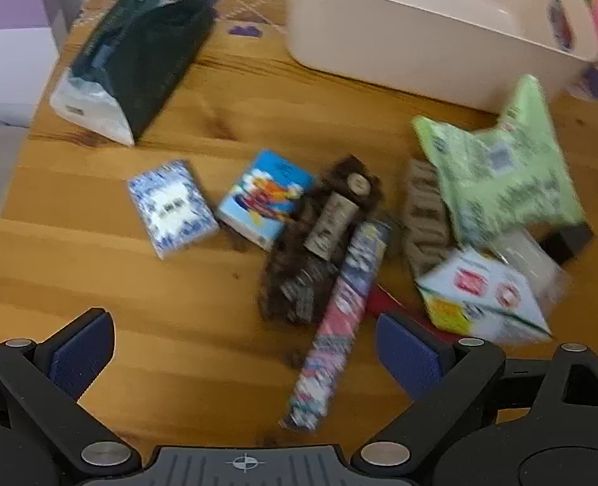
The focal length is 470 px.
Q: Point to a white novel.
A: not in the image
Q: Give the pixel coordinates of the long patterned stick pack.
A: column 340, row 323
